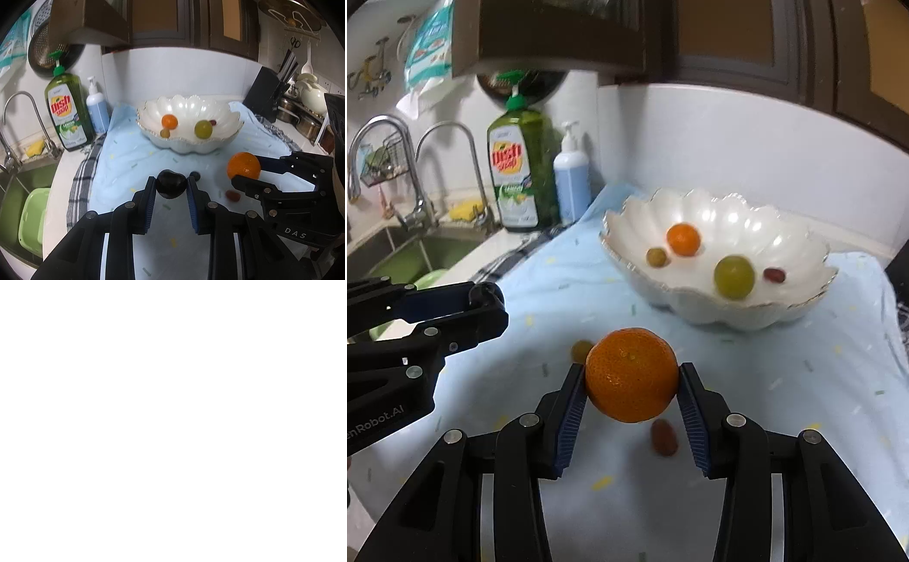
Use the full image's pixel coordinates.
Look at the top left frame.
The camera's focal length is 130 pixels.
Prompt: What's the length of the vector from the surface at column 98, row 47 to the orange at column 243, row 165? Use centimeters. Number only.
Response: 46.3

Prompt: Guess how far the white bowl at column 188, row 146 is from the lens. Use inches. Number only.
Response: 10.0

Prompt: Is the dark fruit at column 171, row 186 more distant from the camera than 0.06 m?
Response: Yes

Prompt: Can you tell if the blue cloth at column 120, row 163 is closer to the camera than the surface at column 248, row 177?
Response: No

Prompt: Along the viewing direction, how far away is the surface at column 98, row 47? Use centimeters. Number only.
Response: 27.3

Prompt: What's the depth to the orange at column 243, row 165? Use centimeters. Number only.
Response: 13.3

